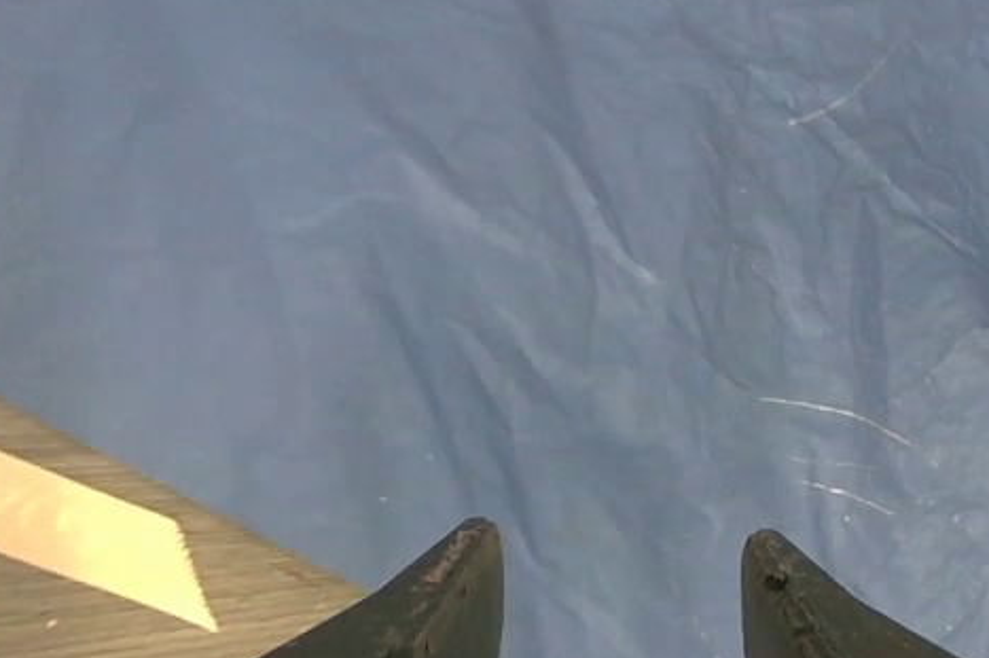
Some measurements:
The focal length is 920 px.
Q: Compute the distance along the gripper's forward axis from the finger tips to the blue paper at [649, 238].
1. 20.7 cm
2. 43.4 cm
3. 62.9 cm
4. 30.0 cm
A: 1. 20.7 cm
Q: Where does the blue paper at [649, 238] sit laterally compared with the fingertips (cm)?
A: right by 0.9 cm
